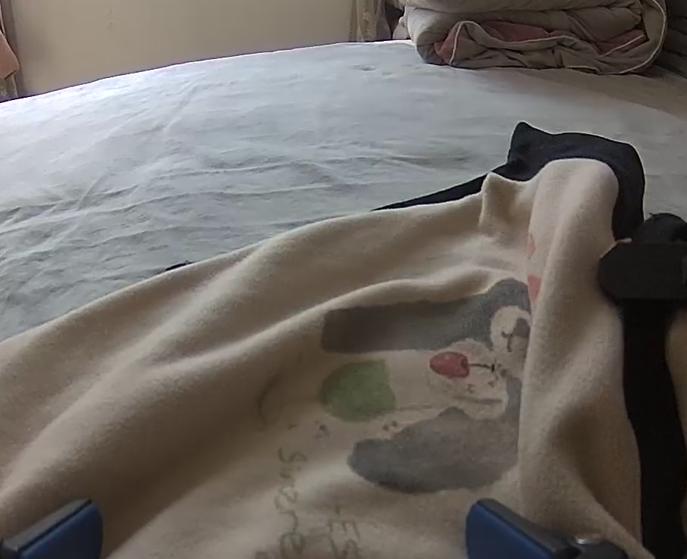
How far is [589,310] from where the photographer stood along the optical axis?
153 mm

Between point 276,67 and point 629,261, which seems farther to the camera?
point 276,67

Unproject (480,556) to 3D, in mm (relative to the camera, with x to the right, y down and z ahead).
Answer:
(34, 65, 121)

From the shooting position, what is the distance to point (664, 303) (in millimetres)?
143

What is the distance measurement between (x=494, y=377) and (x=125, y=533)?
133mm

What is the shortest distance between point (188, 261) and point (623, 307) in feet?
0.752

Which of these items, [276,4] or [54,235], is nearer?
[54,235]

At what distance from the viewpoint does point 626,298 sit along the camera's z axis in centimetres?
14.9

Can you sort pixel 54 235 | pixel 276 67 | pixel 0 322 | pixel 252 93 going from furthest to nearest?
pixel 276 67 > pixel 252 93 > pixel 54 235 > pixel 0 322

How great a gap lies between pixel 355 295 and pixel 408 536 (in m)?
0.112

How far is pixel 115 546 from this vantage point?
0.438 ft

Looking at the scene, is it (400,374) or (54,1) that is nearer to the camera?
(400,374)

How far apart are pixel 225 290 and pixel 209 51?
7.677ft

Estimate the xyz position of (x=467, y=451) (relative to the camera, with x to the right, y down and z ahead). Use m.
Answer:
(0.039, 0.051, 0.164)

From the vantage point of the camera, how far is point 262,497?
15.1cm

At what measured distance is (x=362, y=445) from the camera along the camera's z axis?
0.556 feet

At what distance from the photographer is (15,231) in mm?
389

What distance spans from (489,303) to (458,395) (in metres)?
0.056

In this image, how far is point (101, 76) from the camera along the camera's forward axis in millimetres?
2243

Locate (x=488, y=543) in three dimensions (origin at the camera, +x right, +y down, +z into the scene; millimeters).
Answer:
(35, 60, 118)

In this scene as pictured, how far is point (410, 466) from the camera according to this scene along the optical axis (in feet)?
0.527

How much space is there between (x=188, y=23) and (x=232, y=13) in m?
0.192

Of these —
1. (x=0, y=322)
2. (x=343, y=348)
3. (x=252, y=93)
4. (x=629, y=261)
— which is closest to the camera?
(x=629, y=261)
